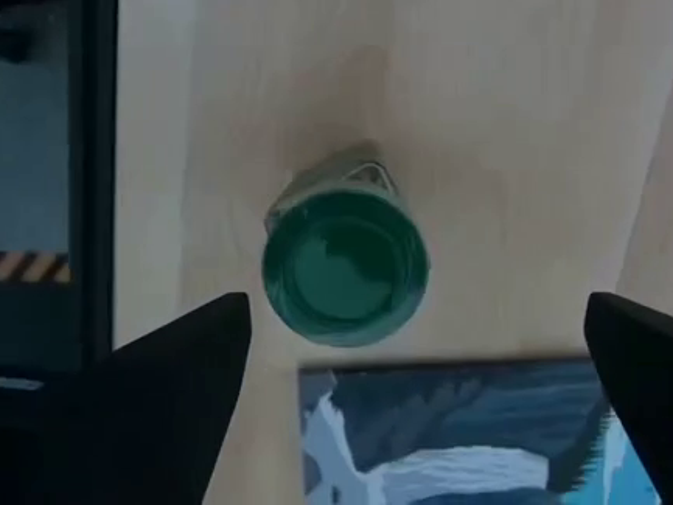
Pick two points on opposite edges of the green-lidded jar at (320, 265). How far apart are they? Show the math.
Physical size ≈ 4.1 cm
Edges: (266, 294), (411, 219)
Apparent size = √((411 - 266)² + (294 - 219)²) = 163 px
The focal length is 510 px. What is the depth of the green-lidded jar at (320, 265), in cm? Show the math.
Distance = focal length × physical size / apparent size = 510 × 4.1 / 163 = 12.8 cm
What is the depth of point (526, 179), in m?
0.24
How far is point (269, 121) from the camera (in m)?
0.23
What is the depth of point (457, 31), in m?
0.22
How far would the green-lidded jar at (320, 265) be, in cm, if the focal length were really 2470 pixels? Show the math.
Distance = focal length × physical size / apparent size = 2470 × 4.1 / 163 = 62.1 cm
